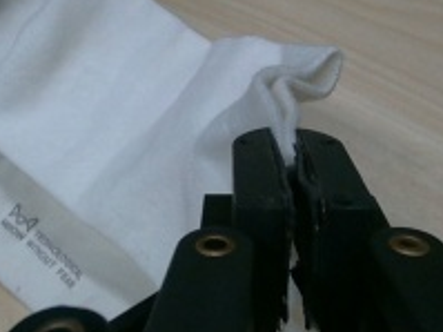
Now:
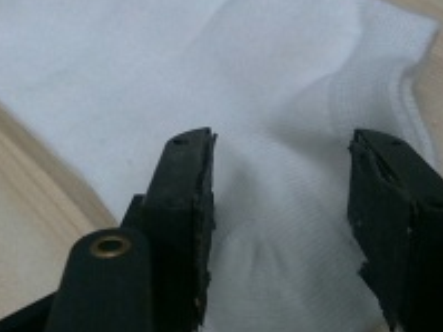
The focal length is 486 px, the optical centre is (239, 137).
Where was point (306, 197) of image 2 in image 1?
hidden
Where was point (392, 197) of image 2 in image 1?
on the gripper
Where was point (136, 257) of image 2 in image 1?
on the gripper
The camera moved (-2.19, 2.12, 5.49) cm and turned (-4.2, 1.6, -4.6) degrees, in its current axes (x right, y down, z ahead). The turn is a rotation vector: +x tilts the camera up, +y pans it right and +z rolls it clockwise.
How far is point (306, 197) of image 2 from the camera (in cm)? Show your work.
Match in image 1: hidden, so can't triangulate
Depth by eye ≈ 9.6 cm
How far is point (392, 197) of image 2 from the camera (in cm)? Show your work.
Match in image 1: it moves with the camera, so can't triangulate
Depth by eye ≈ 7.4 cm
